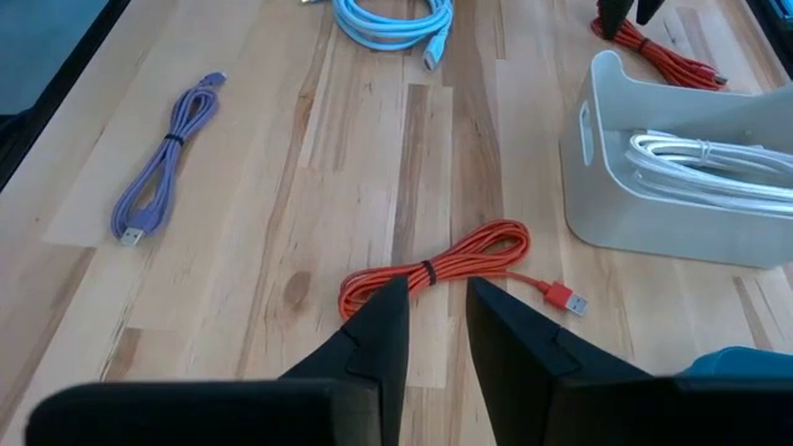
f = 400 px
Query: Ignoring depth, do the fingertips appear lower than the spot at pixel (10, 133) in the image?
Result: Yes.
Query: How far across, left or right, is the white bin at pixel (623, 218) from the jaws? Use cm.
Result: Right 14.0 cm.
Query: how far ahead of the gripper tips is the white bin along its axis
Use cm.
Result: 16.2 cm.
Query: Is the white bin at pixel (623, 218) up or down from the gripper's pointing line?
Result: Down.
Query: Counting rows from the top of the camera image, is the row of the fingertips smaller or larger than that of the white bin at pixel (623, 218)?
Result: Larger.
